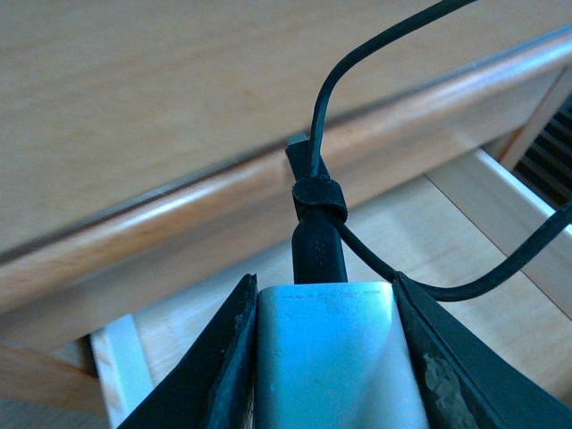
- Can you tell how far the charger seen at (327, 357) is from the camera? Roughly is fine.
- Around 0.08 metres
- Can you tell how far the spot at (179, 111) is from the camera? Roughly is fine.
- Around 0.19 metres
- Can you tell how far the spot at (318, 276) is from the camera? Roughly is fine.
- Around 0.10 metres
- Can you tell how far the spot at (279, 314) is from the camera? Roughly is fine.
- Around 0.08 metres
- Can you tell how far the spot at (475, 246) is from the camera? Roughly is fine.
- Around 0.37 metres
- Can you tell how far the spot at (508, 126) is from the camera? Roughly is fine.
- Around 0.28 metres
